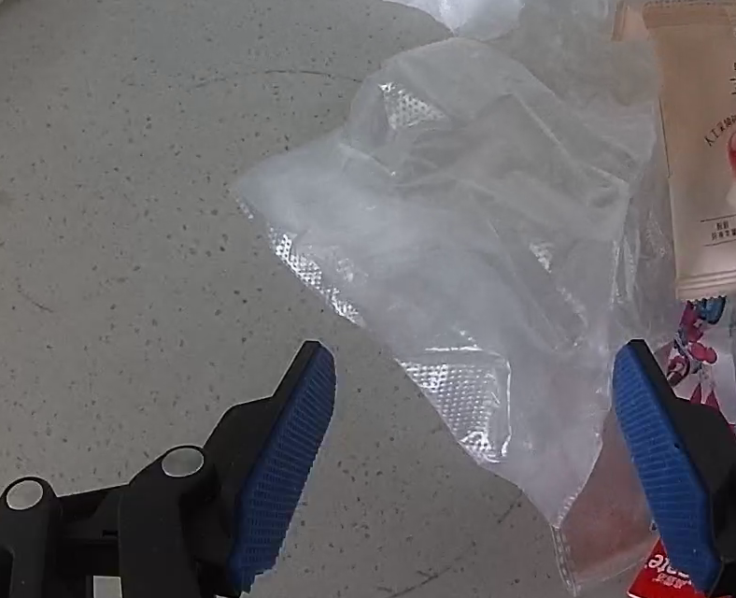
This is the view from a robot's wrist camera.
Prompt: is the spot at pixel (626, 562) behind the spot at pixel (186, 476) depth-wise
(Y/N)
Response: Y

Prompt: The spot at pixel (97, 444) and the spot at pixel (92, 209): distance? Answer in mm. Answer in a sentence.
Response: It's about 69 millimeters.

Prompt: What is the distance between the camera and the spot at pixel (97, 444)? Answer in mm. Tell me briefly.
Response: About 153 millimeters from the camera.

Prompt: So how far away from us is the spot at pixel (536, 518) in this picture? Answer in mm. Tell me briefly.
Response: Roughly 172 millimeters.

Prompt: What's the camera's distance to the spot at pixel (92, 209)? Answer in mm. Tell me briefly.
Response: Roughly 161 millimeters from the viewpoint.

